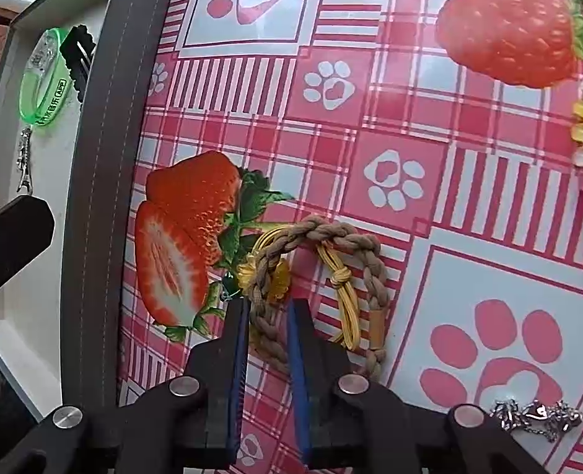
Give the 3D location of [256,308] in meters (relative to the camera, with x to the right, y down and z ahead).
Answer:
(-0.012, 0.025, 0.131)

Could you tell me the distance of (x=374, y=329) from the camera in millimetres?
117

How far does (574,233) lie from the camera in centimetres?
8.7

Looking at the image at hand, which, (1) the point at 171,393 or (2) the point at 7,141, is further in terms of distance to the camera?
(2) the point at 7,141

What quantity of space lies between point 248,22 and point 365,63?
0.059 metres

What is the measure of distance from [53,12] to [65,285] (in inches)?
8.94

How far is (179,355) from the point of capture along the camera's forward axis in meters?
0.169

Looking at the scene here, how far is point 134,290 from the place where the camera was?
0.599 ft

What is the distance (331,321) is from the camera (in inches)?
5.06

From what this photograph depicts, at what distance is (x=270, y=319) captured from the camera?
13.9 centimetres

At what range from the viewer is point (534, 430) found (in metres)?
0.091

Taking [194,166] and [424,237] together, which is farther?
[194,166]

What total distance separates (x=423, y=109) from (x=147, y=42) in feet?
0.463

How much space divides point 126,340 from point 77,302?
1.56 inches

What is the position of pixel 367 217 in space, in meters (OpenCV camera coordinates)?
(0.024, -0.006, 0.120)

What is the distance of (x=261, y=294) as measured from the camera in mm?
131

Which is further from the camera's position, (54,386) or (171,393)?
(54,386)

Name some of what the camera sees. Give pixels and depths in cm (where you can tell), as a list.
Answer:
- glossy worktop [396,74]: 11.2 cm
- braided rope bracelet [316,284]
